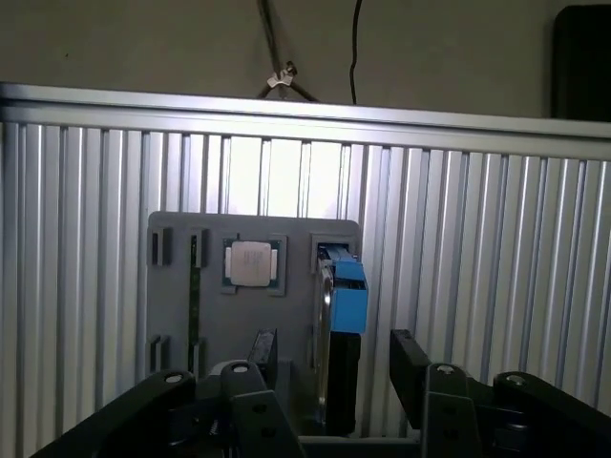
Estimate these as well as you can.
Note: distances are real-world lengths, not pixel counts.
Point [471, 78] and point [449, 323] sit about one thousand twenty-seven millimetres from each other.
Point [518, 364] lies at roughly three hundred eighty-nine millimetres from the camera.
Out of point [471, 78] and point [508, 194], closest to the camera is point [508, 194].
Between point [74, 22] and point [518, 364], the distance is one thousand four hundred twenty millimetres.
Looking through the camera, point [63, 70] is about one thousand one hundred forty-five millimetres away.
Between point [74, 22] and point [449, 323], the lens is nearest to point [449, 323].
